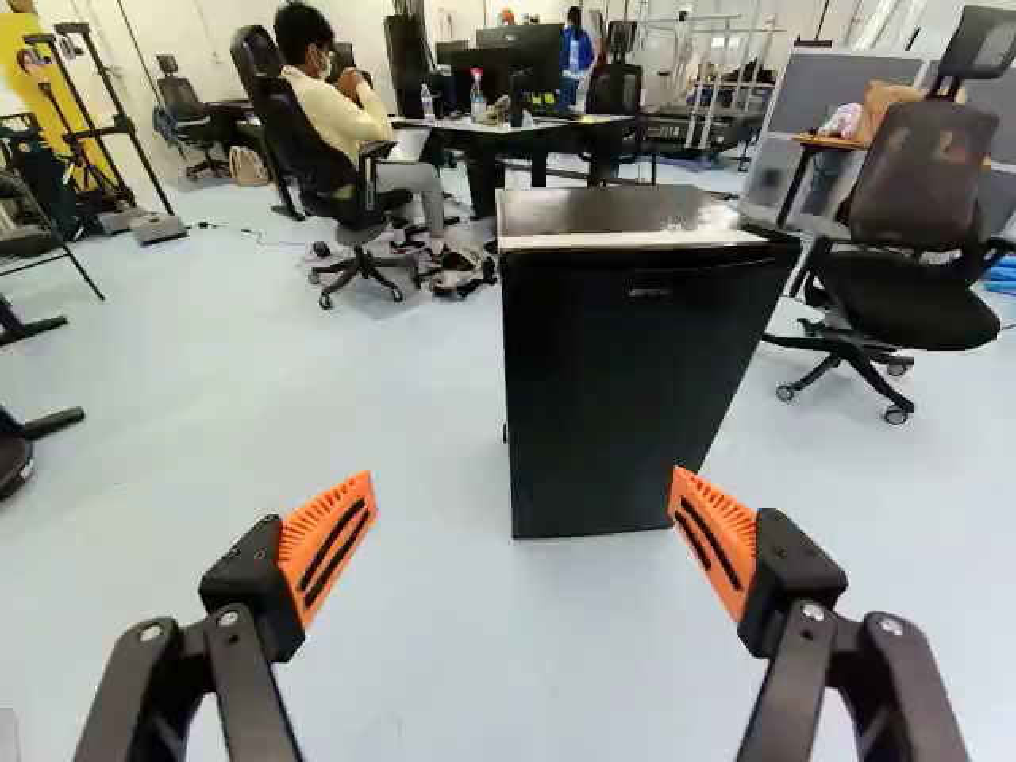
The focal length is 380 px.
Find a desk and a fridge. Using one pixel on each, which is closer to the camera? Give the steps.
Desk: at (542, 130), depth: about 186.2 cm
Fridge: at (635, 381), depth: about 71.1 cm
Depths: 71.1 < 186.2
Answer: fridge
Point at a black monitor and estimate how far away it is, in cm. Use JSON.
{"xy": [489, 70], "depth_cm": 203.7}
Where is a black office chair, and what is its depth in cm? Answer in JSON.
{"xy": [912, 199], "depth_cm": 125.3}
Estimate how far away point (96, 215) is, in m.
3.27
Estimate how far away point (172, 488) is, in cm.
120.1
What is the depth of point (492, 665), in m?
0.82
